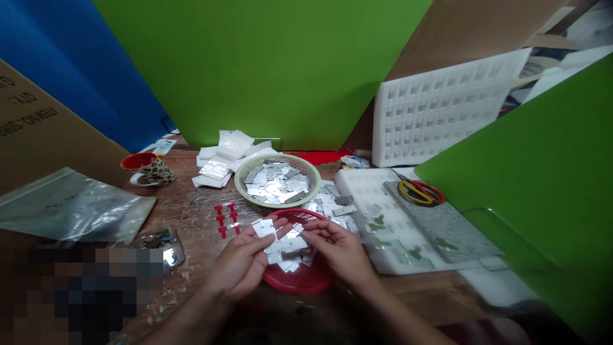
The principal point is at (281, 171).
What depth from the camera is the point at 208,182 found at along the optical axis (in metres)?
0.464

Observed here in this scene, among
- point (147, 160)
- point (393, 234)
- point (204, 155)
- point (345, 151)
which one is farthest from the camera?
point (345, 151)

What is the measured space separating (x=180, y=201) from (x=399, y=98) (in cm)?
71.7

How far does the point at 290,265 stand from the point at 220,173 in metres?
0.376

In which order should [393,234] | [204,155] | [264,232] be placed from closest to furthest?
[264,232] → [393,234] → [204,155]

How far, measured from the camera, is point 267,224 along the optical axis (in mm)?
271

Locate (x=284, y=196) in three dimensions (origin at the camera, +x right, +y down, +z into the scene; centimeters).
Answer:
(0.8, 9.0, 40.5)

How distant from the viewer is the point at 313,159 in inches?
24.14

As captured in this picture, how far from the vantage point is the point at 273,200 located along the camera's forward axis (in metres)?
0.402

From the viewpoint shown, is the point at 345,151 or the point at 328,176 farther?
the point at 345,151

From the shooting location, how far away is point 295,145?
0.627 m

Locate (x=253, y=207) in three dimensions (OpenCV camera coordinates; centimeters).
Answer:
(-7.9, 14.0, 43.5)

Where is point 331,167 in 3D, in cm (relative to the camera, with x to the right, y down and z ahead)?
(19.3, -2.0, 58.2)

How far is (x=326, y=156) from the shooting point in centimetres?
63.7

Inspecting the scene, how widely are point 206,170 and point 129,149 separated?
319 mm

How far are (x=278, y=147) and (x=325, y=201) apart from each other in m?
0.315

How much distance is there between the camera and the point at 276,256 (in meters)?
0.242

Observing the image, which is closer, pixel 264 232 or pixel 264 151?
pixel 264 232

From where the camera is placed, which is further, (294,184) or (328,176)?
(328,176)

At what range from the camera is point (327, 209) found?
0.428m

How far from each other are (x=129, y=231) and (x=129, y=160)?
0.752 feet

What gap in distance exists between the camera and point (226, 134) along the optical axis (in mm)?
509

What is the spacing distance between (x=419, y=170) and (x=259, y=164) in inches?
19.79
